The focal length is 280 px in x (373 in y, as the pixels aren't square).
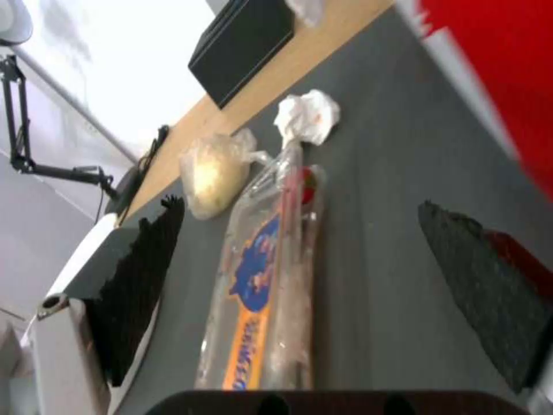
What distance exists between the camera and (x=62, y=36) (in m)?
0.75

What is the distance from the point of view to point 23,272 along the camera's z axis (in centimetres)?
89.3

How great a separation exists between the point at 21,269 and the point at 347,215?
1.11 meters

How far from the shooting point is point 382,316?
0.18 metres

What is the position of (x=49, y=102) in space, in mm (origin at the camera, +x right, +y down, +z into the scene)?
(-699, -241, 850)

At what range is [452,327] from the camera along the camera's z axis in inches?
6.04

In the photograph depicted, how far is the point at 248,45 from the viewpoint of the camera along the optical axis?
1.751ft

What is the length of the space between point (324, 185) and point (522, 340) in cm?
20.5

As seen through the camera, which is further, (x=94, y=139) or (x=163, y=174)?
(x=94, y=139)

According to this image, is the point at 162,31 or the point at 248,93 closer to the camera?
the point at 248,93

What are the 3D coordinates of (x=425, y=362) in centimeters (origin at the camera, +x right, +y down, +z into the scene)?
(8.2, 6.5, 15.5)

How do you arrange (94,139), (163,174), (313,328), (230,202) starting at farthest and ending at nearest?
(94,139) > (163,174) > (230,202) > (313,328)

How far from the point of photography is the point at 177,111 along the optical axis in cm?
84.3

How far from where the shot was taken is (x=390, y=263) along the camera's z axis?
0.20 metres

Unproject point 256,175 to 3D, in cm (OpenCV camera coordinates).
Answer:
(-2.8, -3.1, 36.3)

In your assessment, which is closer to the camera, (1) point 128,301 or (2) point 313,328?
(1) point 128,301

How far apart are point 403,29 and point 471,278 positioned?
27.9cm

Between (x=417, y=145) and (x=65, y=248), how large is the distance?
1.22 meters

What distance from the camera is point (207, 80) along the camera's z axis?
577 mm

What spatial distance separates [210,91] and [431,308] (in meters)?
0.54

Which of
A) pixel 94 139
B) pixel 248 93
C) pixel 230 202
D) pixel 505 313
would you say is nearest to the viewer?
pixel 505 313

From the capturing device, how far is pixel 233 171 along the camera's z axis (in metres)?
0.37
